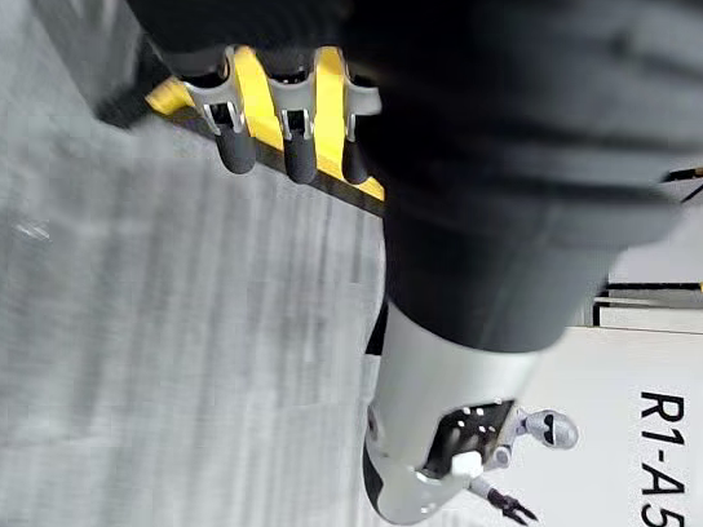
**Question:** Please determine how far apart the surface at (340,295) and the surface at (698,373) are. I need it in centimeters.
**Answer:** That's roughly 58.6 centimeters.

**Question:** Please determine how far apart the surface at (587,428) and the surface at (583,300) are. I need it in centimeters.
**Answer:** That's roughly 66.5 centimeters.

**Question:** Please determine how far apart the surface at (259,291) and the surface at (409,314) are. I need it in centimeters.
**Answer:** That's roughly 62.4 centimeters.

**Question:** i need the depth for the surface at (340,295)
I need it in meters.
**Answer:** 0.825 meters, roughly.

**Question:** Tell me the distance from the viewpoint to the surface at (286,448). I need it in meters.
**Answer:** It's roughly 0.706 meters from the lens.

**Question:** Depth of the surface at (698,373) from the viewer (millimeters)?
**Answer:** The camera is 541 millimeters from the surface at (698,373).

